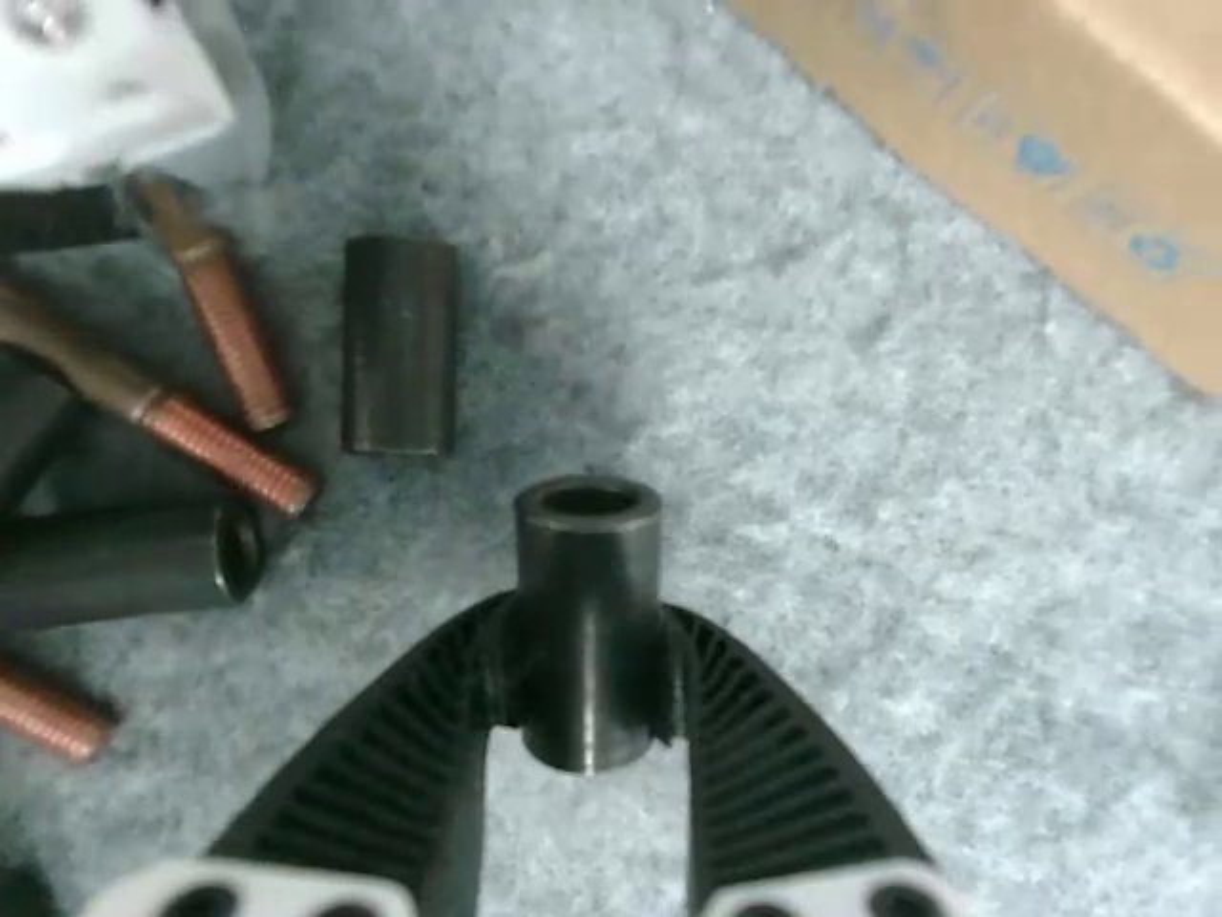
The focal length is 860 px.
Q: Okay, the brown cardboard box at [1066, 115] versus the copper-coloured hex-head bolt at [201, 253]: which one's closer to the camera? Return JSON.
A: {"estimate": "brown cardboard box"}
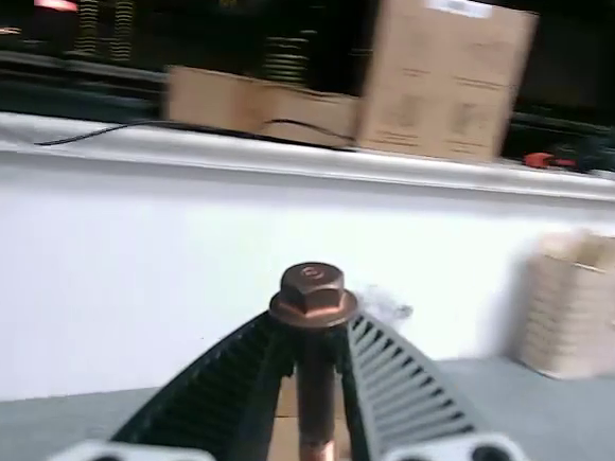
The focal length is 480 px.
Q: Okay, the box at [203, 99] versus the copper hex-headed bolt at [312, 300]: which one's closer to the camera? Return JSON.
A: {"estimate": "copper hex-headed bolt"}
